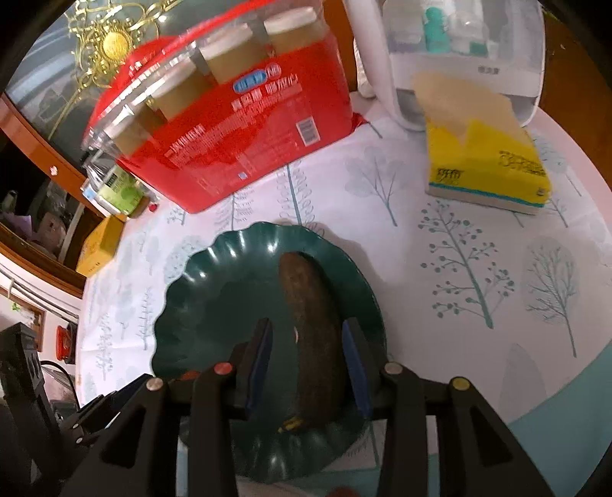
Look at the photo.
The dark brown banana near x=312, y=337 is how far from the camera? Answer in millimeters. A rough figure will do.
~157 millimeters
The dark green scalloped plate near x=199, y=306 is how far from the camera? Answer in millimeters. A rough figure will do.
~237 millimeters
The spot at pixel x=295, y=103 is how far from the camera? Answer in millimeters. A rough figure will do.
~212 millimeters
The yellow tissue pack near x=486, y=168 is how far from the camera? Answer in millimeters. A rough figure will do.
~147 millimeters
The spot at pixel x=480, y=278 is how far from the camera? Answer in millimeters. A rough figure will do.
~161 millimeters
